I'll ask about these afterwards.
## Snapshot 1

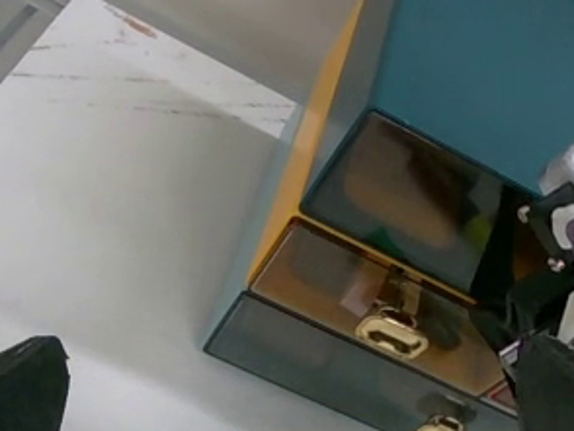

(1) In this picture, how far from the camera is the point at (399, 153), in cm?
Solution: about 34.6 cm
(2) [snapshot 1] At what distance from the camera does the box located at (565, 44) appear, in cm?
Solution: about 44.9 cm
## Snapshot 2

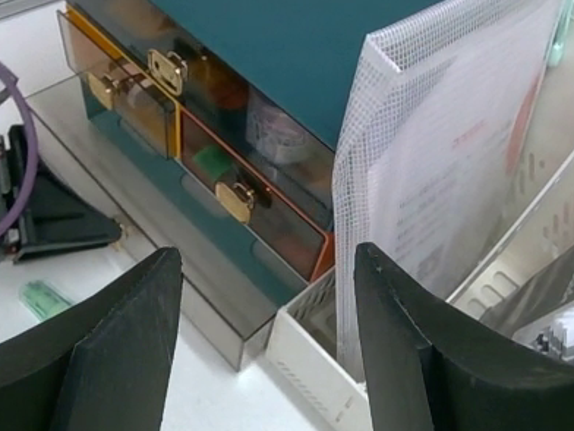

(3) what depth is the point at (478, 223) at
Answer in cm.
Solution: about 49.0 cm
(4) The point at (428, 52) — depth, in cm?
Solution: about 30.8 cm
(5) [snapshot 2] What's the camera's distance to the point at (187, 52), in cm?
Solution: about 40.7 cm
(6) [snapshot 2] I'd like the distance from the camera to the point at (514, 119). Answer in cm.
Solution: about 43.3 cm
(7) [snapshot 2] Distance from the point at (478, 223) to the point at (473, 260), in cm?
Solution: about 5.3 cm
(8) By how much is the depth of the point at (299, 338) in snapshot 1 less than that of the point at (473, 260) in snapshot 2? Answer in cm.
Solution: 7.8 cm
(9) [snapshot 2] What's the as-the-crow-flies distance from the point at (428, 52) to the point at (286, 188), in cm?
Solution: about 14.3 cm
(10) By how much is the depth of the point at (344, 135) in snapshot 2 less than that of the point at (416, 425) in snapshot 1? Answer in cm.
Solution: 18.5 cm
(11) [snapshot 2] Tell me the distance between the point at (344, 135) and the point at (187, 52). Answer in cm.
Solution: about 16.1 cm
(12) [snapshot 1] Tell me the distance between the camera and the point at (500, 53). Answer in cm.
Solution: about 40.8 cm
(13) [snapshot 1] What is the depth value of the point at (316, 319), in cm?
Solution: about 43.7 cm
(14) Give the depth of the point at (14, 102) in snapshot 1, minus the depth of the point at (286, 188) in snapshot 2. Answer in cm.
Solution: 15.2 cm
